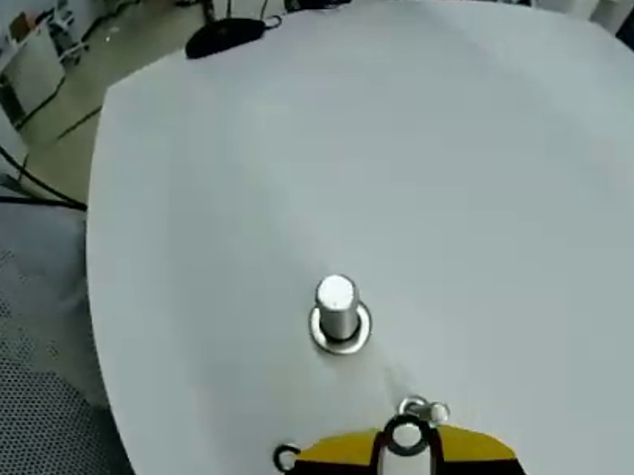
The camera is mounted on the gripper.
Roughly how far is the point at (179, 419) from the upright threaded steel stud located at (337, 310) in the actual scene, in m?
0.135
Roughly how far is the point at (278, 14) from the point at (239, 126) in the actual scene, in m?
0.286
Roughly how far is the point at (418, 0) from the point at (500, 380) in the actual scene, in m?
0.599
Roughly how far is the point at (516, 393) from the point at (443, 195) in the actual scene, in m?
0.155
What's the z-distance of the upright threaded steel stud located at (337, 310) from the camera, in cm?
13.7
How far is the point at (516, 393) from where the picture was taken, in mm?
163
